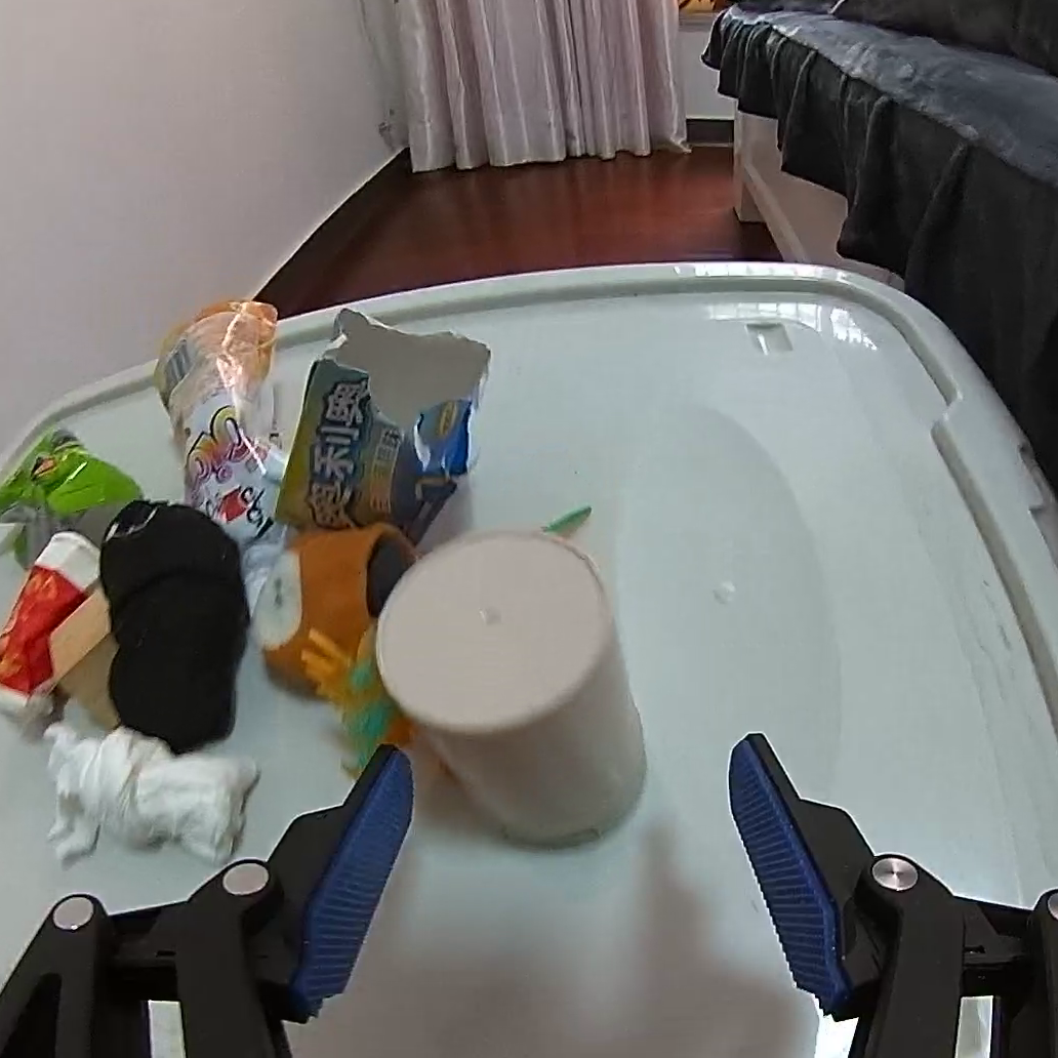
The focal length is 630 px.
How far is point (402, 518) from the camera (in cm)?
20.0
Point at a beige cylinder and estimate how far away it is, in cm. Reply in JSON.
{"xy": [524, 688], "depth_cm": 10.8}
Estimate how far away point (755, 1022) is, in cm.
12.6
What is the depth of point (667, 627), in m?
0.197
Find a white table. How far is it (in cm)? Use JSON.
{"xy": [770, 524], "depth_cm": 21.6}
